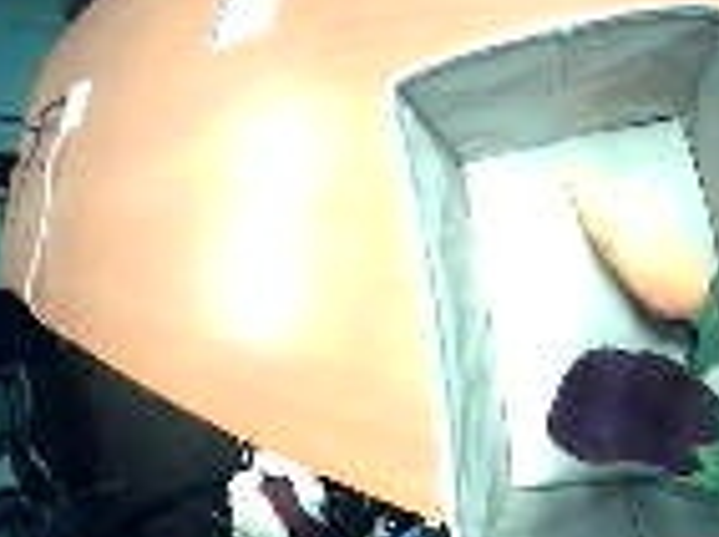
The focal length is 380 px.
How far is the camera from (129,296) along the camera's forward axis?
0.718 m

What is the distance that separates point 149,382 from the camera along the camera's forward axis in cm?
65.7

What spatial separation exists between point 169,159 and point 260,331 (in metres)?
0.408

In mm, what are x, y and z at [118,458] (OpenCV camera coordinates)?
(-1889, 1316, 2418)

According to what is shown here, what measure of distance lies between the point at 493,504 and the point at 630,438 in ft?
0.396

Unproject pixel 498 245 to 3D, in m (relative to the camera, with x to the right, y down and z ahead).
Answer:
(0.132, -0.026, 0.356)

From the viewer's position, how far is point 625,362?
0.738 feet

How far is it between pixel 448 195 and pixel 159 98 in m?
0.737

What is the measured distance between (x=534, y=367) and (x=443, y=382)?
15.9cm

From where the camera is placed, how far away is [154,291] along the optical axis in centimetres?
66.6

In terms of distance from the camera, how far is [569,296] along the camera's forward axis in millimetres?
314

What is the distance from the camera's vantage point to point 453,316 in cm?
24.5

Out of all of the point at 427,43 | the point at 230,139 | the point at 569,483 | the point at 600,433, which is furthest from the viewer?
the point at 230,139

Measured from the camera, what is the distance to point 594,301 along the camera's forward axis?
30.2 cm

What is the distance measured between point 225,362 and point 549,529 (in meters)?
0.479

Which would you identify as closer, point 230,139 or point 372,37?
point 372,37

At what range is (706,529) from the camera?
0.461 ft

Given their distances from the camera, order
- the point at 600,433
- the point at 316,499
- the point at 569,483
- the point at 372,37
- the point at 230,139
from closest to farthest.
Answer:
the point at 600,433, the point at 569,483, the point at 372,37, the point at 230,139, the point at 316,499

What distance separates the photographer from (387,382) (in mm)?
405

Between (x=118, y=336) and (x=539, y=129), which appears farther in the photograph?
(x=118, y=336)

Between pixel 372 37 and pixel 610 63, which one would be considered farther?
pixel 372 37

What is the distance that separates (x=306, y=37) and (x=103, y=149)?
2.143ft

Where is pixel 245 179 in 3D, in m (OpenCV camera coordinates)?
(-0.166, -0.133, 0.565)
